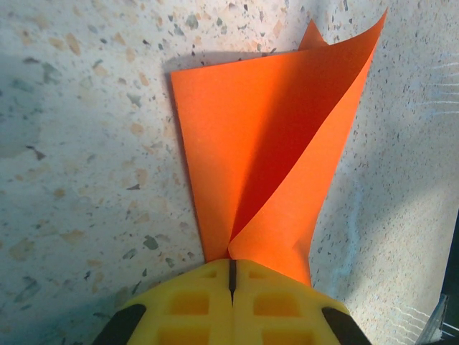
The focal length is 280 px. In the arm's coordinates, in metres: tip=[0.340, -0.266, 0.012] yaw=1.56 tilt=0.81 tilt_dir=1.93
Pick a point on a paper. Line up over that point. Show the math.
Paper: at (267, 121)
Going straight down, the gripper lands at: (225, 270)
Error right in the image ≈ 0.012 m
Error up in the image ≈ 0.050 m
Image right, in the arm's axes = (cos(yaw), sin(yaw)) = (cos(1.56), sin(1.56)) = (0.011, 1.000)
Image up, in the arm's axes = (-sin(yaw), cos(yaw)) = (-1.000, 0.011)
Move = error right * image right + error up * image up = 0.012 * (0.011, 1.000) + 0.050 * (-1.000, 0.011) = (-0.050, 0.013) m
Target = tip + move = (0.340, -0.266) + (-0.050, 0.013) = (0.290, -0.253) m
Distance to move = sqrt((-0.050)^2 + 0.013^2) = 0.052 m
Lined up before the move (within 0.02 m)? 0.052 >= 0.02, so no
